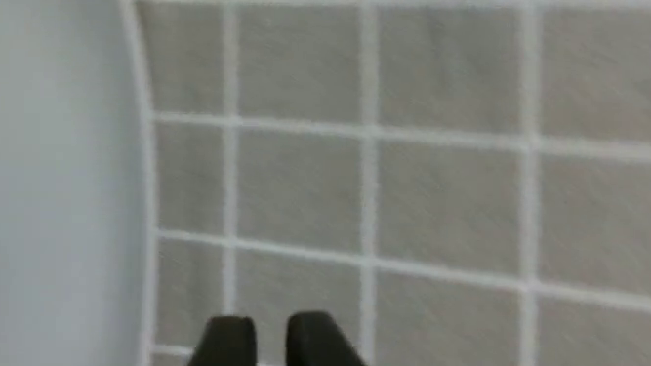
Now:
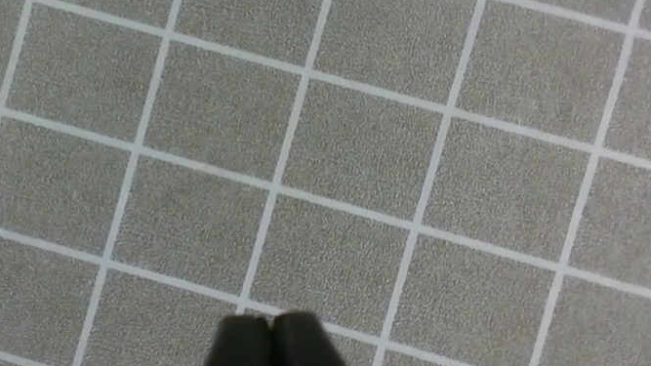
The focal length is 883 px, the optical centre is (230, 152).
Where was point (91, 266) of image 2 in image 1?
out of view
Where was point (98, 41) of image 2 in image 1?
[299, 273]
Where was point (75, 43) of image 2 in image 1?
[279, 279]
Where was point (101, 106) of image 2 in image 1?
hidden
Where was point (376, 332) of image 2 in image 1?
out of view
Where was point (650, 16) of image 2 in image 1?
out of view
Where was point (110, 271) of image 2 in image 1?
out of view
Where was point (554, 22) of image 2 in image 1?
out of view
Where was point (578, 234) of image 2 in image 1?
out of view
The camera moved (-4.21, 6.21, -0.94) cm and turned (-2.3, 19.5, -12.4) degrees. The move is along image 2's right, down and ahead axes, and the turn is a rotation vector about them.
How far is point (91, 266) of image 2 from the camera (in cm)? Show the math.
Same point in image 1: out of view, so can't triangulate
Depth by eye ≈ 30.9 cm
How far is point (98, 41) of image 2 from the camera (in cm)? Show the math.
Same point in image 1: (299, 273)
Lens distortion: small
Corrected for the turn = (299, 273) rotated by (2.3, -19.5, 12.4) degrees = (-30, 220)
Shift in y = 220 - 41 = 179 px
Pixels from centre = 220 - 152 = 68 px
Depth = (focal length * move down - pixels from centre * move ahead) / shift = (883 * 6.21 - 68 * (-0.94)) / 179 = (5483.43 - (-63.92)) / 179 = 5547.35 / 179 = 31.0 cm
